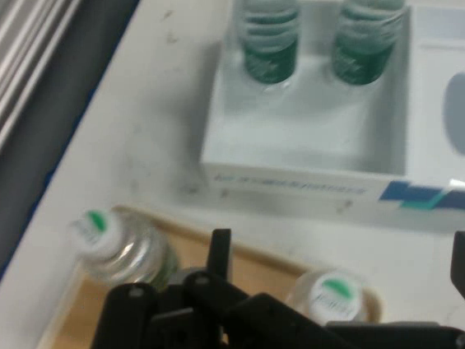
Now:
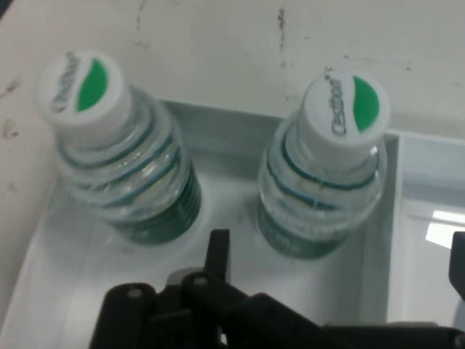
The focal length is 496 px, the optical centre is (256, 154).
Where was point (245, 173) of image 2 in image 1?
[315, 52]
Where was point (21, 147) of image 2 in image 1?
[179, 48]
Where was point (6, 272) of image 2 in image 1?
[183, 113]
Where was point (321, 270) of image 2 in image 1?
[366, 101]
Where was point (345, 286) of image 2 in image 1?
[381, 108]
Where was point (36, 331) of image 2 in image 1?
[217, 124]
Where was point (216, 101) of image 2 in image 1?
hidden
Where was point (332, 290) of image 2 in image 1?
[374, 110]
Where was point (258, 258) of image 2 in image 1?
[328, 97]
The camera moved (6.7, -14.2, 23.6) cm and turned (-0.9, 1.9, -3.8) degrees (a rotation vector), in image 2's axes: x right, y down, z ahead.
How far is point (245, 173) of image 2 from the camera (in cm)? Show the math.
In image 1: (315, 52)
Lens distortion: small
Corrected for the turn = (315, 52) rotated by (0.9, -1.9, 3.8) degrees = (305, 48)
Disparity in y = 48 - 173 = -125 px
Pixels from centre = 48 - 154 = -106 px
Depth = (focal length * move down - pixels from centre * move ahead) / disparity = (496 * (-14.2) - (-106) * 23.6) / (-125) = (-7043.2 - (-2501.6)) / (-125) = -4541.6 / (-125) = 36.3 cm
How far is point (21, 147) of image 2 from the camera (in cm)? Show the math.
In image 1: (179, 48)
Lens distortion: small
Corrected for the turn = (179, 48) rotated by (0.9, -1.9, 3.8) degrees = (169, 34)
Disparity in x = 169 - 21 = 148 px
Pixels from centre = 169 - 256 = -87 px
Depth = (focal length * move right - pixels from centre * move ahead) / disparity = (496 * 6.7 - (-87) * 23.6) / 148 = (3323.2 - (-2053.2)) / 148 = 5376.4 / 148 = 36.3 cm
